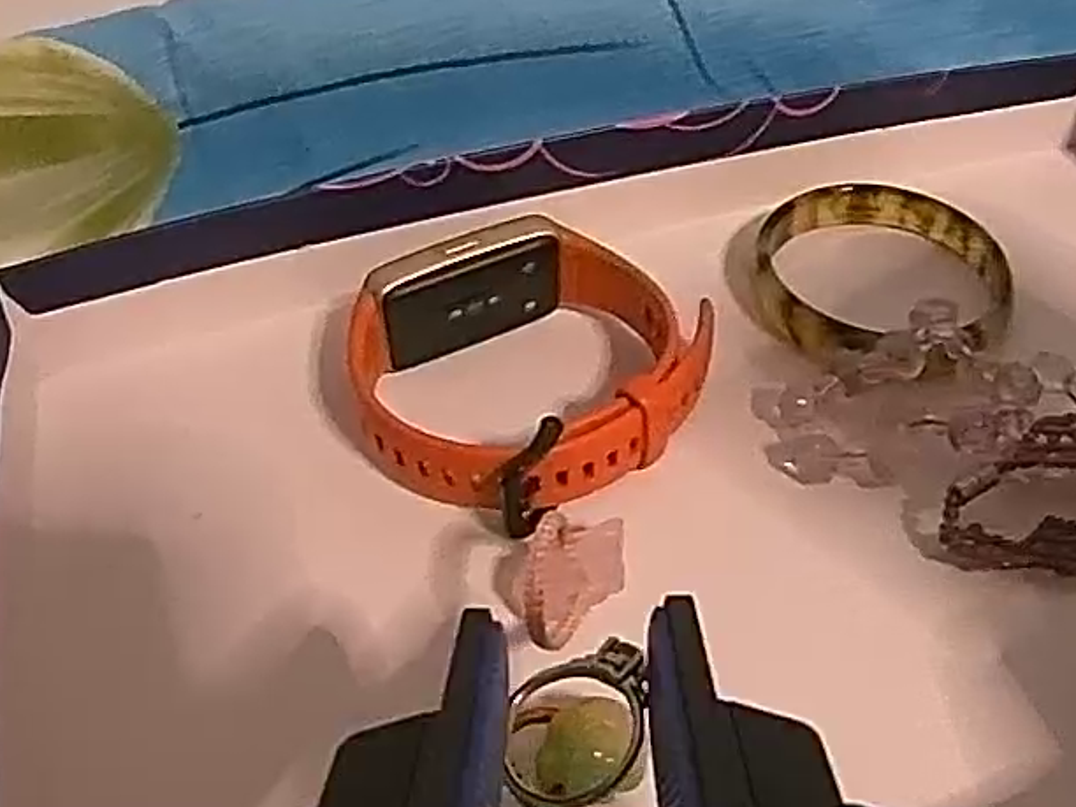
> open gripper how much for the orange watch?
6.8 cm
